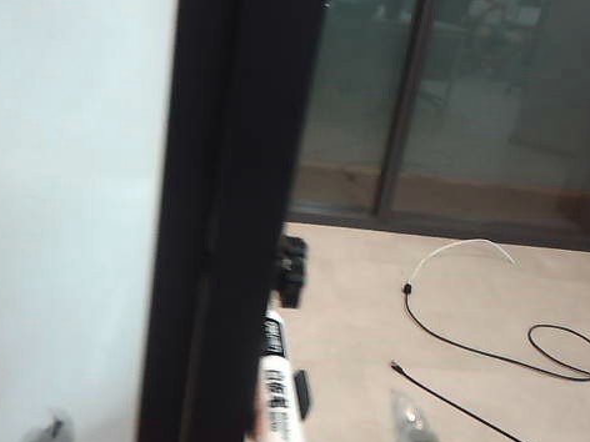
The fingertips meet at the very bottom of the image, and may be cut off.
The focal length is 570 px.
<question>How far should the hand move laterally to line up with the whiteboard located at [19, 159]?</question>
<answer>69 mm to the left</answer>
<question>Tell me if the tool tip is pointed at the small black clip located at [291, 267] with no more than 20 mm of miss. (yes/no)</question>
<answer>no</answer>
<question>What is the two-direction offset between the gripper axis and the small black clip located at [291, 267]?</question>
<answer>8 mm to the right / 29 mm down</answer>
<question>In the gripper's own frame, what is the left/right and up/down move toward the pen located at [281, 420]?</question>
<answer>6 mm to the right / 74 mm down</answer>
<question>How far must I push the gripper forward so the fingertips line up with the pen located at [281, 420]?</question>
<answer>~59 mm</answer>
